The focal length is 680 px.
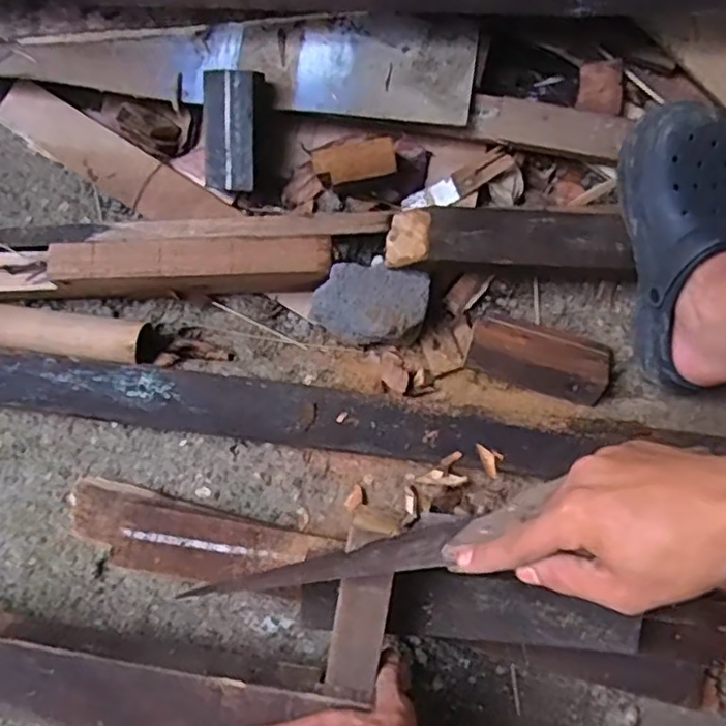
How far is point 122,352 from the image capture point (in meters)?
0.692

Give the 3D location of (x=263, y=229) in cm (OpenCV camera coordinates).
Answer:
(-10.4, -14.0, 71.4)

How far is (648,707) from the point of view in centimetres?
66.7

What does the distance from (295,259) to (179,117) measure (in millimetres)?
222

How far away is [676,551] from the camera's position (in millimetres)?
323

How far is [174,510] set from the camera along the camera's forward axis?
627 mm

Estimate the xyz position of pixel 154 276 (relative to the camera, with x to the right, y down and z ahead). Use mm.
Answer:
(-208, -86, 683)

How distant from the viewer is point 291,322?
0.746m

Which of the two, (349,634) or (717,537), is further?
(349,634)

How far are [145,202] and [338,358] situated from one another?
27.5cm

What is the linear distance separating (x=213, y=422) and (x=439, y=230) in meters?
0.288

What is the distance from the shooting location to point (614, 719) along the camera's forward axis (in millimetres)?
667

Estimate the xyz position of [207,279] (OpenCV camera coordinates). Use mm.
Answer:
(-157, -84, 689)

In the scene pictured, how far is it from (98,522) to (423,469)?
0.320 m

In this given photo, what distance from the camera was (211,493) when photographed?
2.296 ft

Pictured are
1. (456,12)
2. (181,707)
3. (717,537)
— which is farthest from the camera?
(456,12)

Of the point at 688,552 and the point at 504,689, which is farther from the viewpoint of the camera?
the point at 504,689

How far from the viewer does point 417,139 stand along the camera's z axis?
2.383ft

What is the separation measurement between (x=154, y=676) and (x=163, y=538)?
0.136 metres

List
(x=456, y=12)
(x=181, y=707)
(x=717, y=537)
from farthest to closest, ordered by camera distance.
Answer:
(x=456, y=12)
(x=181, y=707)
(x=717, y=537)

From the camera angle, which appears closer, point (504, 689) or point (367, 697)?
point (367, 697)

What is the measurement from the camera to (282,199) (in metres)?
0.747

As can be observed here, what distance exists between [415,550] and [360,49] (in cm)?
51.2
